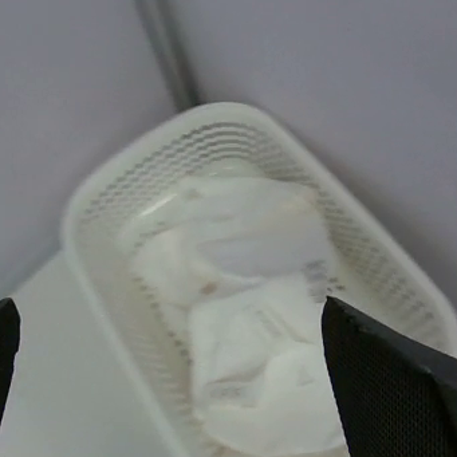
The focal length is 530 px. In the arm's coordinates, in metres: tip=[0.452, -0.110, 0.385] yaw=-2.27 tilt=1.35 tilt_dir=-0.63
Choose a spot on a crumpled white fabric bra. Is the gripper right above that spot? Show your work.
Crumpled white fabric bra: pixel (251, 306)
Spot straight below the gripper: (277, 438)
Error right in the picture ≈ -0.010 m
Error up in the picture ≈ 0.105 m
Picture right, in the arm's axes = (cos(yaw), sin(yaw)) = (cos(-2.27), sin(-2.27)) = (-0.644, -0.765)
Picture up, in the arm's axes = (-sin(yaw), cos(yaw)) = (0.765, -0.644)
Move = error right × picture right + error up × picture up = -0.010 × (-0.644, -0.765) + 0.105 × (0.765, -0.644) = (0.087, -0.060) m
Goal = tip + move = (0.452, -0.110) + (0.087, -0.060) = (0.539, -0.170) m
Length of the move = √(0.087² + (-0.060)²) = 0.106 m
Lined up (within 0.02 m)? 0.106 ≥ 0.02, so no
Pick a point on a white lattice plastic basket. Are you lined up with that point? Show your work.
White lattice plastic basket: pixel (99, 219)
Spot straight below the gripper: (277, 438)
Error right in the picture ≈ -0.158 m
Error up in the picture ≈ 0.214 m
Picture right, in the arm's axes = (cos(yaw), sin(yaw)) = (cos(-2.27), sin(-2.27)) = (-0.644, -0.765)
Picture up, in the arm's axes = (-sin(yaw), cos(yaw)) = (0.765, -0.644)
Move = error right × picture right + error up × picture up = -0.158 × (-0.644, -0.765) + 0.214 × (0.765, -0.644) = (0.265, -0.017) m
Goal = tip + move = (0.452, -0.110) + (0.265, -0.017) = (0.717, -0.127) m
Length of the move = √(0.265² + (-0.017)²) = 0.266 m
Lined up (within 0.02 m)? 0.266 ≥ 0.02, so no
